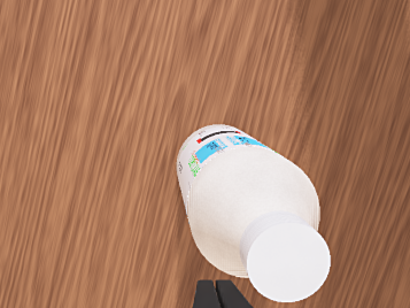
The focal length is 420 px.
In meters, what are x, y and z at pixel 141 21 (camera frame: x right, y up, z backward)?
(-0.045, 0.094, -0.287)

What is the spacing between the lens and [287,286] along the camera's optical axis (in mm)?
157

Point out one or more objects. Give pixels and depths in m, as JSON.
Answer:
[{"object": "bottle", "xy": [252, 211], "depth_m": 0.172}]

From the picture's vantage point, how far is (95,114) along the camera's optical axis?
0.29m

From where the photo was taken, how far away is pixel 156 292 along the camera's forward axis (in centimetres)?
32.6

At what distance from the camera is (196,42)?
294 mm

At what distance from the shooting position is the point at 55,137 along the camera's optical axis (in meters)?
0.29

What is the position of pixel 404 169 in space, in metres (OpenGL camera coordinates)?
(0.148, -0.011, -0.331)

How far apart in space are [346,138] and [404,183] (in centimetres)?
5.7

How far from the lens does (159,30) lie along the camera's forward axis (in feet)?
0.95

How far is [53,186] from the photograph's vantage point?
300mm

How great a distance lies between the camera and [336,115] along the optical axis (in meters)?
0.32
